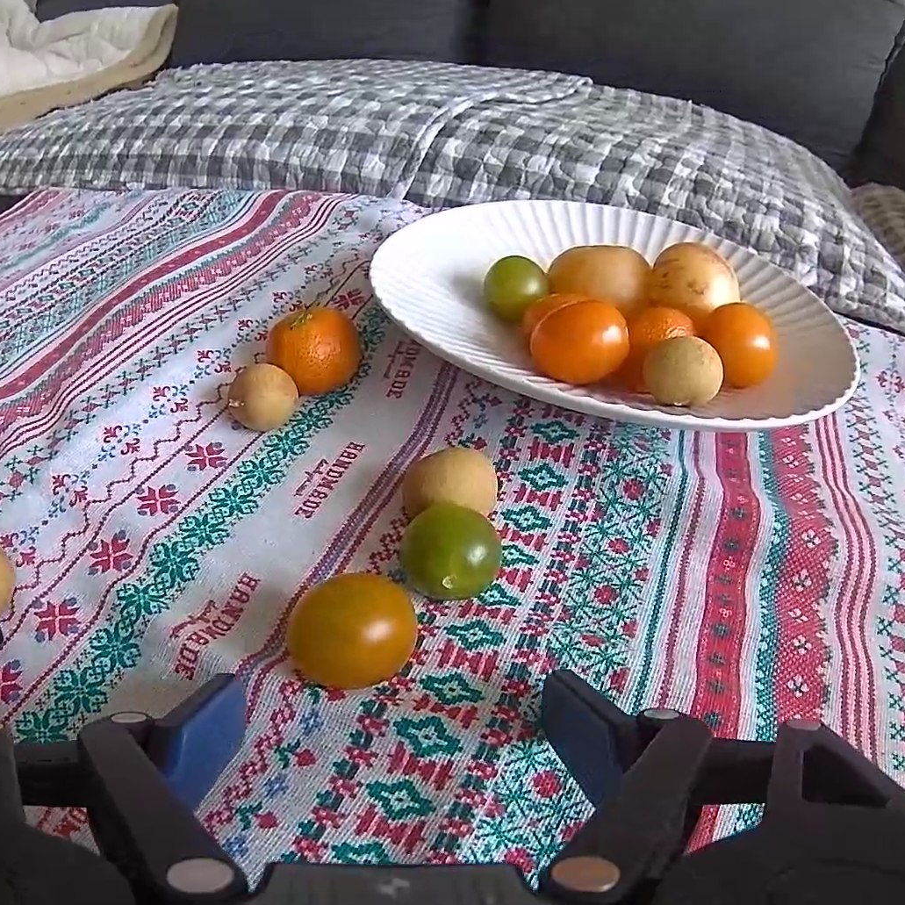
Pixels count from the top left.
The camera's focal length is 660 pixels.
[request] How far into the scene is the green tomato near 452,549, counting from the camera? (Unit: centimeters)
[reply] 17.6 centimeters
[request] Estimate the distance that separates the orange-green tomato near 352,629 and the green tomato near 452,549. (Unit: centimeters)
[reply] 3.9 centimeters
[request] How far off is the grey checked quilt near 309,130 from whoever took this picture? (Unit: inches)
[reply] 16.5 inches
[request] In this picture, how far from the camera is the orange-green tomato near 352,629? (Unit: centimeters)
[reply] 15.3 centimeters
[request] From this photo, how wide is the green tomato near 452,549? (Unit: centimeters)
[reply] 2.8 centimeters
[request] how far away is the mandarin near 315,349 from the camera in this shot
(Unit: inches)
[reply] 9.6 inches
